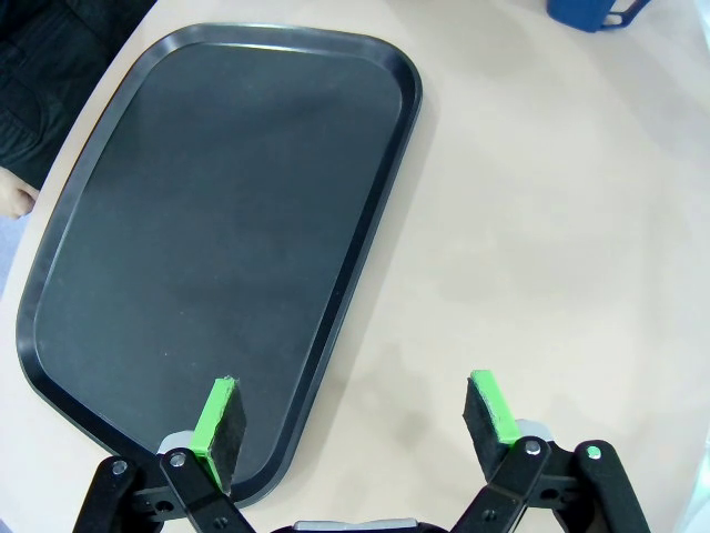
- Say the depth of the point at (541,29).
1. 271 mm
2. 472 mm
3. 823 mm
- 1
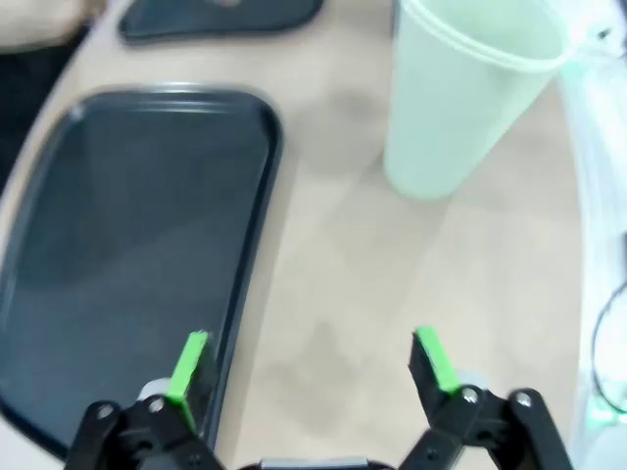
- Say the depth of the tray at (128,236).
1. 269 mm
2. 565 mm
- 1
